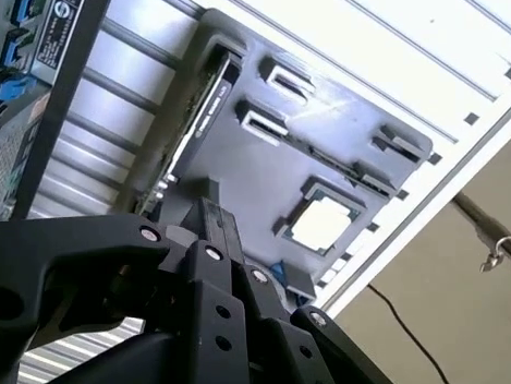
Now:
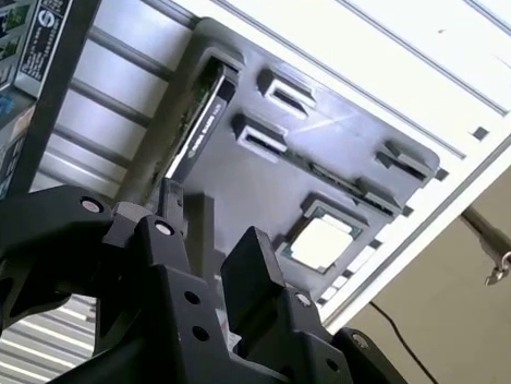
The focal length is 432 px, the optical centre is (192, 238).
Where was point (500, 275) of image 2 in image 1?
[495, 261]
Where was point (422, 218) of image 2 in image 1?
[416, 202]
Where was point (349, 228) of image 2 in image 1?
[347, 210]
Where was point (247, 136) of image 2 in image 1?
[251, 121]
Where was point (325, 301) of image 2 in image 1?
[325, 284]
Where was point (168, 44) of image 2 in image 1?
[175, 34]
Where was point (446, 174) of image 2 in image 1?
[439, 158]
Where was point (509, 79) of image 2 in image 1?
[498, 66]
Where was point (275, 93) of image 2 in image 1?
[276, 79]
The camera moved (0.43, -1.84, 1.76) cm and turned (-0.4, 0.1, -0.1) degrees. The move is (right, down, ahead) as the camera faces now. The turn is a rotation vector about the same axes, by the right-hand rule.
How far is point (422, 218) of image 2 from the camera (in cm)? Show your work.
Same point in image 1: (416, 202)
Lens distortion: small
With the camera's turn undone = (416, 202) rotated by (0.4, -0.1, 0.1) degrees = (415, 199)
Parallax in y = 199 - 218 = -19 px
Pixels from centre = 199 - 238 = -39 px
Depth = (focal length · move down - pixels from centre · move ahead) / parallax = (432 · (-1.84) - (-39) · 1.76) / (-19) = (-794.88 - (-68.64)) / (-19) = -726.24 / (-19) = 38.2 cm
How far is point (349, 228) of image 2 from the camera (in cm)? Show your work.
Same point in image 1: (347, 210)
Lens distortion: small
With the camera's turn undone = (347, 210) rotated by (0.4, -0.1, 0.1) degrees = (346, 207)
Parallax in y = 207 - 228 = -21 px
Pixels from centre = 207 - 238 = -31 px
Depth = (focal length · move down - pixels from centre · move ahead) / parallax = (432 · (-1.84) - (-31) · 1.76) / (-21) = (-794.88 - (-54.56)) / (-21) = -740.32 / (-21) = 35.3 cm
